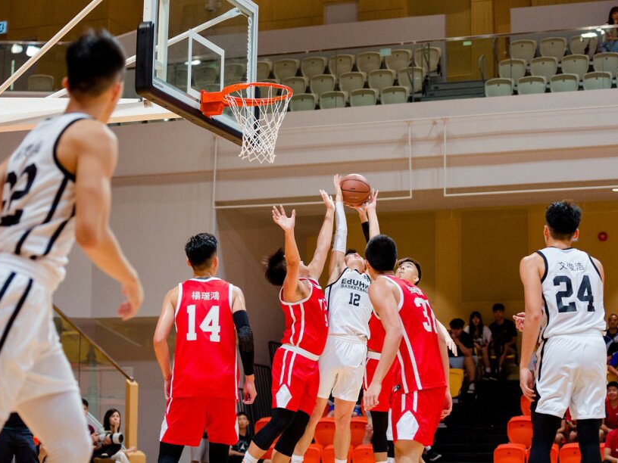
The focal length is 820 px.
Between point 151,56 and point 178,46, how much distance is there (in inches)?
27.5

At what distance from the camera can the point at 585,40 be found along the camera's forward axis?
13.3 meters

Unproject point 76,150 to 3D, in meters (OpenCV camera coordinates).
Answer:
(-0.84, -0.29, 2.95)

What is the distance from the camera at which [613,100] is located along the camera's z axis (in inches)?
510

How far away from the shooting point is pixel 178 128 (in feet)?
48.8

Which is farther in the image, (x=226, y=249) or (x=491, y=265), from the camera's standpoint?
(x=491, y=265)

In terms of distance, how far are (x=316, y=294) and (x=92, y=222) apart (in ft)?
14.3

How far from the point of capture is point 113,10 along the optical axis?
19.4m

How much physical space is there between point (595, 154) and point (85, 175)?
37.4 ft

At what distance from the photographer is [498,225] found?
17.7 m

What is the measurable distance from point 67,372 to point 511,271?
1552 cm

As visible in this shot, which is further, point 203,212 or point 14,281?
point 203,212

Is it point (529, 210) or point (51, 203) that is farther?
point (529, 210)

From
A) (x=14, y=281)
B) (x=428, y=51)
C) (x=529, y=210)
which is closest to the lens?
(x=14, y=281)

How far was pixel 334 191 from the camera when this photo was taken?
13.6 metres

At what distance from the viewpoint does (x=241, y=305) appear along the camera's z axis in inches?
235

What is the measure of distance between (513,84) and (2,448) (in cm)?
1004

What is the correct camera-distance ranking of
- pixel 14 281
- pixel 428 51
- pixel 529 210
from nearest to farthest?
pixel 14 281, pixel 428 51, pixel 529 210

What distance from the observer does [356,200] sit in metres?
8.60

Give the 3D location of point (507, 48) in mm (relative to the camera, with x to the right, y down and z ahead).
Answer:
(3295, -3045, 13603)

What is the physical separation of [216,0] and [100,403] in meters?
6.10

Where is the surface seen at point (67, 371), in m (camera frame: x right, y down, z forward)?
(-0.91, 0.53, 3.10)

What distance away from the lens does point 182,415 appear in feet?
18.6
